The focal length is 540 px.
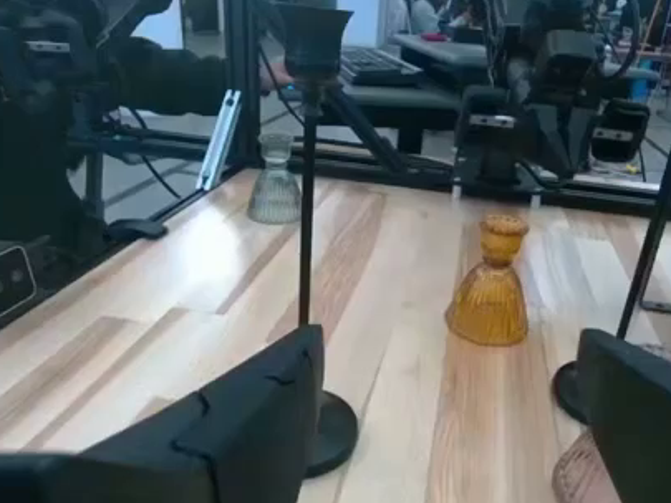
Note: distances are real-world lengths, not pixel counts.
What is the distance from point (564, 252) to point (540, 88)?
7.42 inches

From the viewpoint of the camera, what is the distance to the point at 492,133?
1.765 ft

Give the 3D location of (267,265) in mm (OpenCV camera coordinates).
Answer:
(-61, 13, 520)

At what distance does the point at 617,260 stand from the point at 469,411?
1.042 ft

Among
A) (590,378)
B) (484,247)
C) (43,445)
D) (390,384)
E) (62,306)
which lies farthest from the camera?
(62,306)

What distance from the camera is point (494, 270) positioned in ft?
1.343

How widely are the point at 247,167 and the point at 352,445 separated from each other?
0.551m

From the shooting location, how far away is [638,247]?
23.01 inches

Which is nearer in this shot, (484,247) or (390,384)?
(390,384)

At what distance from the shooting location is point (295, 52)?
0.224 meters

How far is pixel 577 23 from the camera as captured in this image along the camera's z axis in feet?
1.586

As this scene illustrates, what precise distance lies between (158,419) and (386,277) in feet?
1.446

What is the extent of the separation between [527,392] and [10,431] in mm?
312

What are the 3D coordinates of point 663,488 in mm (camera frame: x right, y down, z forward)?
(46, 34, 70)

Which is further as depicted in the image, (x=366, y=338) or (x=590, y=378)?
(x=366, y=338)

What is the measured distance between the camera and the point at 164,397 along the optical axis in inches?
13.69

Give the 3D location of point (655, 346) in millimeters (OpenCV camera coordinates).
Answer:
(258, 77, 406)

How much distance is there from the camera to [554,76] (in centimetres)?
46.7

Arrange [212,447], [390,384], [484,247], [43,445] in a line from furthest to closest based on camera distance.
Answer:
[484,247] > [390,384] > [43,445] > [212,447]

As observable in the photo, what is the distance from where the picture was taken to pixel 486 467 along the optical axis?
29.6 centimetres

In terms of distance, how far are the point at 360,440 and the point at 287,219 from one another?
344 mm

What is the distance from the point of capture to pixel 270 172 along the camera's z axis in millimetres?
618

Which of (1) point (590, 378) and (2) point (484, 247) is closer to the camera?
(1) point (590, 378)
